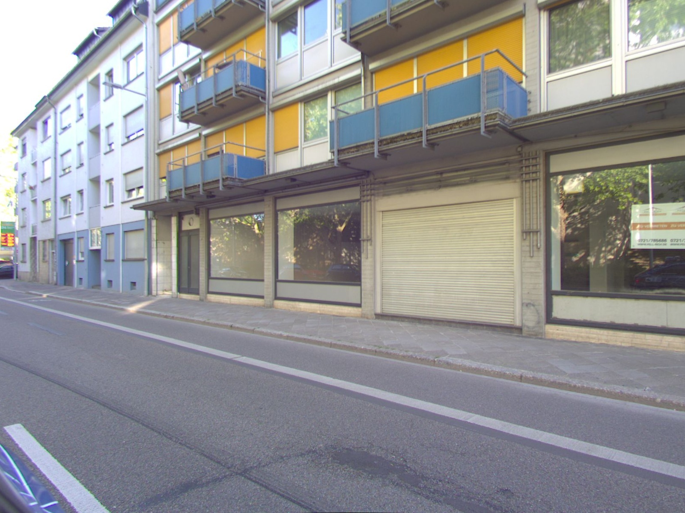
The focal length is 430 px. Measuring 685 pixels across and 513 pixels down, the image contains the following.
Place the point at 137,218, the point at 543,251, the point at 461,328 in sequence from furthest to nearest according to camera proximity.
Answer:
the point at 137,218 > the point at 461,328 > the point at 543,251

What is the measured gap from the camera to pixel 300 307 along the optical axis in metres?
12.3

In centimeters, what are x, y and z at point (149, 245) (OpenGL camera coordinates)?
(-851, 46, -1907)

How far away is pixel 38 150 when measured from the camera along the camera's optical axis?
32862 millimetres

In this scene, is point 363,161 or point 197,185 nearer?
point 363,161

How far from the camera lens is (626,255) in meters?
13.4

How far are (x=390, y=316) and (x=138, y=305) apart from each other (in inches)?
409

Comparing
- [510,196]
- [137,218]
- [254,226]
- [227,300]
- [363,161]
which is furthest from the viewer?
[137,218]

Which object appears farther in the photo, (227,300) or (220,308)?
(227,300)

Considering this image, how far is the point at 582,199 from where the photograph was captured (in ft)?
39.1

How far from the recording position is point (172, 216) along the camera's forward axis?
17.6m

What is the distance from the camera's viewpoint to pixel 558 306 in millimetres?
7582

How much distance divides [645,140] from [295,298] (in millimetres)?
9034

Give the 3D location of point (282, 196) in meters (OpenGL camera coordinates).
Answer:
(-1.79, 1.75, -12.89)

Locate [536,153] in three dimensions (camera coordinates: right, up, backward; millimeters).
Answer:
(3599, 1864, -7818)

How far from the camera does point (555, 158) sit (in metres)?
7.67

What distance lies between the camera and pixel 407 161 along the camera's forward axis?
373 inches

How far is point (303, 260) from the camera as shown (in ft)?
63.5

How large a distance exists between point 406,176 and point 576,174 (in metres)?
3.54

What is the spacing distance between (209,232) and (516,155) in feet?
37.4

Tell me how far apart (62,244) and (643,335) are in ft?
107

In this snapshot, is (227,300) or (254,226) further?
(254,226)

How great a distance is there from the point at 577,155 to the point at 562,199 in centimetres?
107
